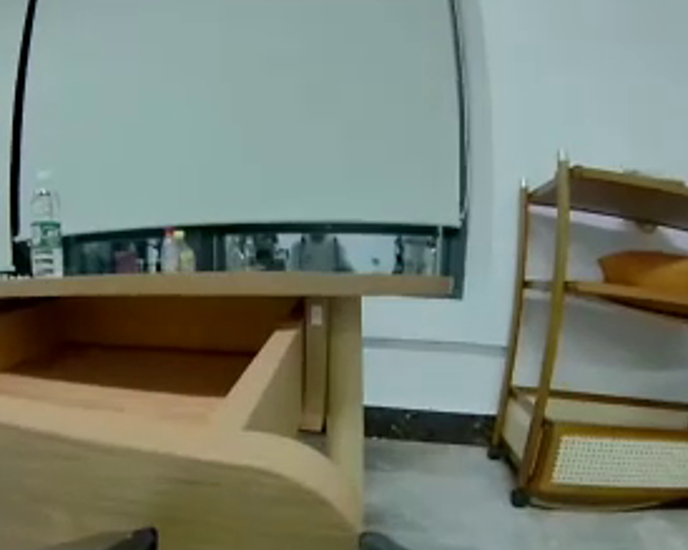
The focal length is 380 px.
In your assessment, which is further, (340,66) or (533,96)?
(340,66)

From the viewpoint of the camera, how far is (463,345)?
1.009m

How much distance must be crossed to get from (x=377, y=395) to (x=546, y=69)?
1004 millimetres

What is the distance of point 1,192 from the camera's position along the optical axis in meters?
1.270

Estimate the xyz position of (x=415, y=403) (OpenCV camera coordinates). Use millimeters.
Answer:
(206, 345, 1022)

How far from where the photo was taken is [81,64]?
1256mm

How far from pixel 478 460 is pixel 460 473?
97 mm

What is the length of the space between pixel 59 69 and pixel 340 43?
1.132 metres

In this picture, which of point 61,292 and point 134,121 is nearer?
point 61,292

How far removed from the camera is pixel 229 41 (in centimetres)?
123.6

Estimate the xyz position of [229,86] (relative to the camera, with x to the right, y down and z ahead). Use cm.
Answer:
(-36.1, -65.4, 123.5)

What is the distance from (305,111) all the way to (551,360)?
100.0cm

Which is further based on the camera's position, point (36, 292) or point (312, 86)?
point (312, 86)

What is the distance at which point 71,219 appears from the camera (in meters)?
1.257

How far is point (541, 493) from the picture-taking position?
2.325 ft

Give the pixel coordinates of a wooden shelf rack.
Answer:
(661, 335)

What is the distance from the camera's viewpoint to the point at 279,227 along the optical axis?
4.224 feet

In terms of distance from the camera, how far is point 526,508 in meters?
0.712
